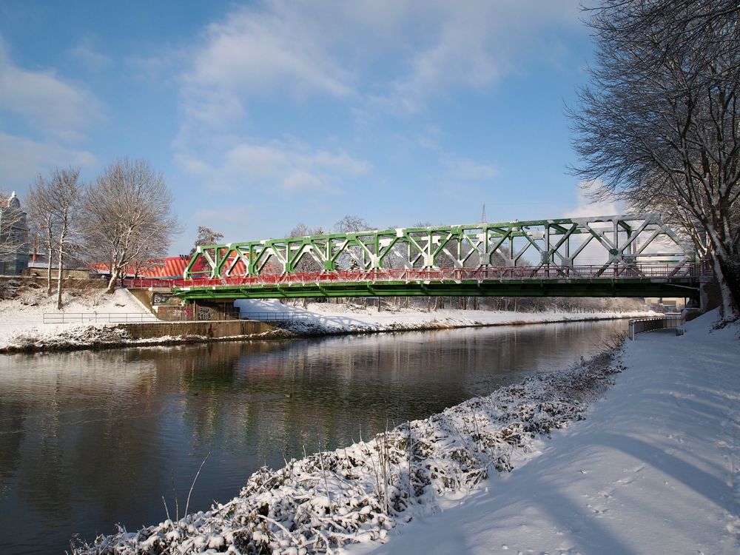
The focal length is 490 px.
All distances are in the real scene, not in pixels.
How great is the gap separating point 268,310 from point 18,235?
27.0 meters

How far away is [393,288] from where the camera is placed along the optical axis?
36.5 metres

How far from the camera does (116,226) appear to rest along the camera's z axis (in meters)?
48.8

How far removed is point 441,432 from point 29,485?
9120mm

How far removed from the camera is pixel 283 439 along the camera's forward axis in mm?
14234

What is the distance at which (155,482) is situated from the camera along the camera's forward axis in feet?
36.1

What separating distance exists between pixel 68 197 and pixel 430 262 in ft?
108

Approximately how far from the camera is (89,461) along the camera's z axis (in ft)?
40.2

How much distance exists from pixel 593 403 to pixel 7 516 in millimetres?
13682

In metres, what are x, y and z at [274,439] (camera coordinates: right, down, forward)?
(-2.78, 4.74, 14.26)

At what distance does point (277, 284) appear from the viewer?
41781mm

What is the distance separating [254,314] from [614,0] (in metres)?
49.1

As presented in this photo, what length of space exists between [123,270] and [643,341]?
50.1 m

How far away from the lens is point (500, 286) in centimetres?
3156

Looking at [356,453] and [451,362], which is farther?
[451,362]

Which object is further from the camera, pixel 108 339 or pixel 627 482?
pixel 108 339

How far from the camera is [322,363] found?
3181cm

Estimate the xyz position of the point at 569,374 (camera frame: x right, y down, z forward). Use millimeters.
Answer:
(8054, 3930, 19719)

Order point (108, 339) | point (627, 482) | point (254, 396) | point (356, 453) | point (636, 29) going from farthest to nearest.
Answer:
point (108, 339) > point (254, 396) > point (636, 29) > point (356, 453) > point (627, 482)

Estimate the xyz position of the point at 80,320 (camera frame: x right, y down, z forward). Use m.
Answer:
(-23.64, 3.47, 39.84)

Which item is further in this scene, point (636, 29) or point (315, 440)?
point (315, 440)

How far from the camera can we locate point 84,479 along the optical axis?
11094 mm

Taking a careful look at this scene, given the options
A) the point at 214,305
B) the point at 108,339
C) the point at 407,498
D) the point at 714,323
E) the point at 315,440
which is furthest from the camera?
the point at 214,305
